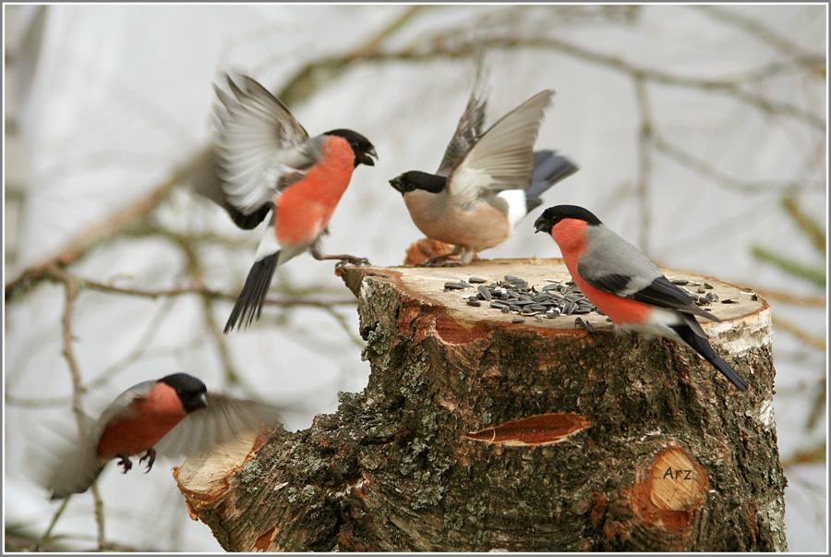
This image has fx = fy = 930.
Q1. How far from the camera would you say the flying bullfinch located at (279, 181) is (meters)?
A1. Depth: 0.531 m.

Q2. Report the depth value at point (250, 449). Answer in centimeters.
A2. 51.1 cm or so.

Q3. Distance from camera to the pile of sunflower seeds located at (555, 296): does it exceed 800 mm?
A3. No.

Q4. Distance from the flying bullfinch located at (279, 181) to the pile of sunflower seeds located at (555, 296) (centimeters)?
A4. My estimate is 17.3 cm.

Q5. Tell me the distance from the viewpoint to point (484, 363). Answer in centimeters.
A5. Around 47.2 cm.

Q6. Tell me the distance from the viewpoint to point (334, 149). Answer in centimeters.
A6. The depth is 53.4 cm.

